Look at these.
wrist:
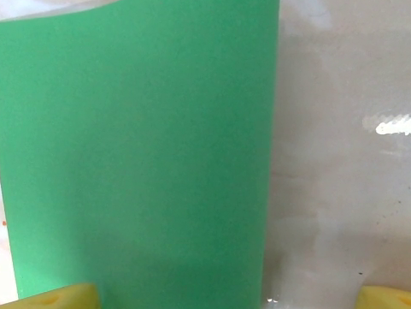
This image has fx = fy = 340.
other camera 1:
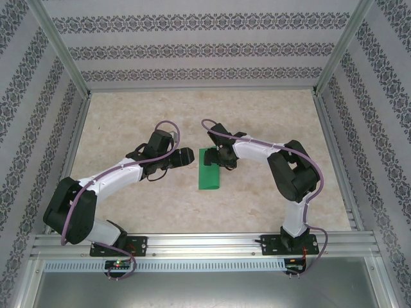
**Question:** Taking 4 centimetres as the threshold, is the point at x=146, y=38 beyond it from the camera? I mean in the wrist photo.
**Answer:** Yes.

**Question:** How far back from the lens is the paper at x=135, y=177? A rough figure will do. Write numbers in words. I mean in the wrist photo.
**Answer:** Nine centimetres.

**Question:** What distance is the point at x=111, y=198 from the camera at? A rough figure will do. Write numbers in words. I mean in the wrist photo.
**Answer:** Nine centimetres.

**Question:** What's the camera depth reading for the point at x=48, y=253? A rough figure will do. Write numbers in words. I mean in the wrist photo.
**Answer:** Ten centimetres.

